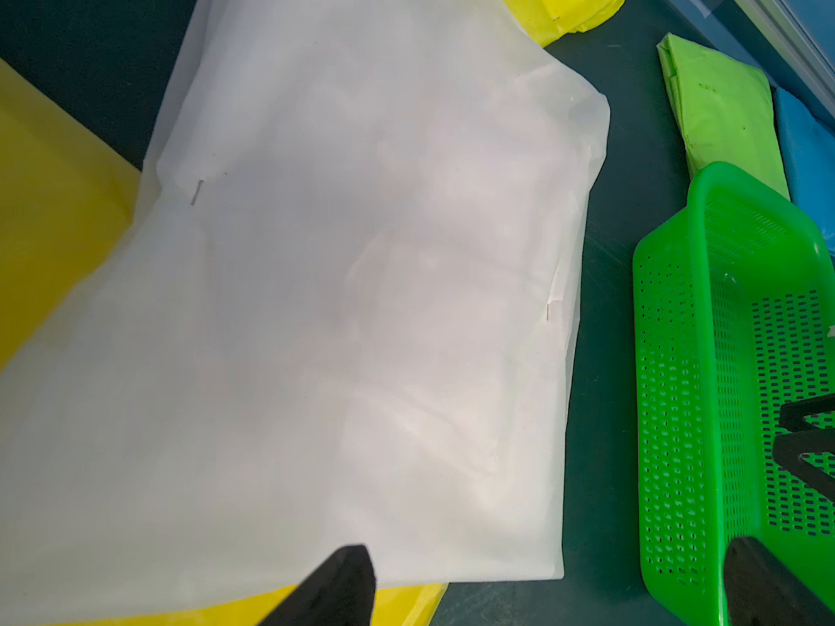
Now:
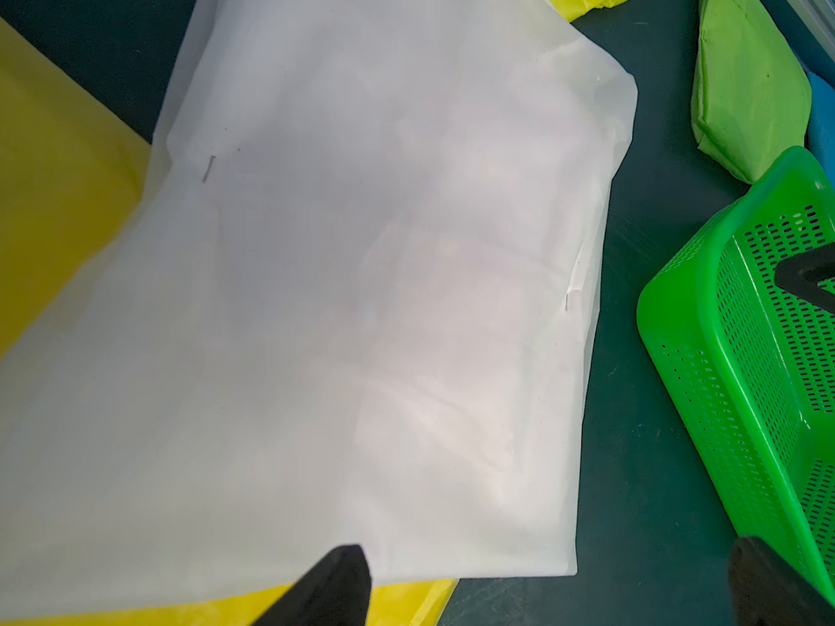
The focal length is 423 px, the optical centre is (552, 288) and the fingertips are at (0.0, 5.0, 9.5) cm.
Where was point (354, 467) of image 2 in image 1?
[341, 475]
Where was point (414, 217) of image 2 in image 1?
[397, 232]
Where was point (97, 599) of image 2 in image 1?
[92, 607]
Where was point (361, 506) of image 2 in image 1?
[348, 513]
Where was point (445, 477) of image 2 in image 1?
[431, 483]
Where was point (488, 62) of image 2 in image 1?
[465, 87]
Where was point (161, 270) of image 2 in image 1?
[152, 289]
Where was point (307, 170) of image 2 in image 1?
[292, 191]
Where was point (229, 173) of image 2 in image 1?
[217, 196]
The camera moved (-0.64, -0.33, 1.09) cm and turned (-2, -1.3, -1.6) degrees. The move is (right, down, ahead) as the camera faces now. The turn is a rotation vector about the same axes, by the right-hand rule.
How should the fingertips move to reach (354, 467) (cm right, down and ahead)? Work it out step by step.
Same point in image 1: (341, 475)
Lens distortion: small
Without the rotation = (341, 475) rotated by (2, 1.3, 1.6) degrees = (351, 450)
Shift in y = 450 - 467 = -17 px
Pixels from centre = 450 - 288 = 162 px
Depth = (focal length * move down - pixels from centre * move ahead) / shift = (423 * (-0.33) - 162 * 1.09) / (-17) = (-139.59 - 176.58) / (-17) = -316.17 / (-17) = 18.6 cm
Right of the camera ~ -8.7 cm
Down from the camera ~ 7.4 cm
From the fingertips = (right, down, depth) - fingertips = (-8.7, 7.4, 18.6) - (0.0, 5.0, 9.5) = (-8.7, 2.4, 9.1) cm
Is that point where the fingertips would close? no
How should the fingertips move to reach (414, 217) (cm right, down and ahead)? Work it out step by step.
Same point in image 1: (397, 232)
Lens distortion: small
Without the rotation = (397, 232) rotated by (2, 1.3, 1.6) degrees = (409, 213)
Shift in x = 409 - 414 = -5 px, too small to triangulate
Estimated depth ~ 20.8 cm
Right of the camera ~ -6.8 cm
Down from the camera ~ -3.3 cm
From the fingertips = (right, down, depth) - fingertips = (-6.8, -3.3, 20.8) - (0.0, 5.0, 9.5) = (-6.8, -8.3, 11.3) cm
Is that point where the fingertips would close? no
